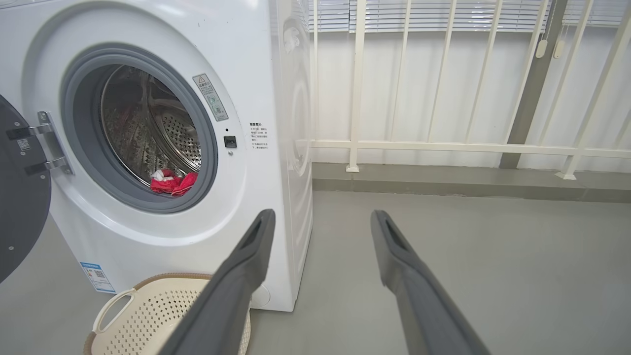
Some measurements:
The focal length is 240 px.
Is the spot at pixel [504, 240] more in the foreground than the spot at pixel [53, 97]? -> no
For the white railing located at [444, 146] and the spot at pixel [488, 229], which is farther from the camera? -> white railing located at [444, 146]
How much distance lies between the spot at pixel [472, 231] and the white railing located at [444, 146], point to point? (in inches) Round it. Leave out the unit. -> 19
Estimate the distance from the camera to the spot at pixel [418, 113]. (in inches) Round it. Leave out the unit. -> 48
Out of the spot at pixel [168, 202] and the spot at pixel [472, 231], which one is the farther away? -> spot at pixel [472, 231]
Estimate how far from the lens the spot at pixel [278, 203] is. (in inches) Round it. Leave out the unit. -> 18
Determine the distance from the spot at pixel [168, 202] to the spot at pixel [278, 203]. (in inches) Round it. Leave out the unit. -> 10
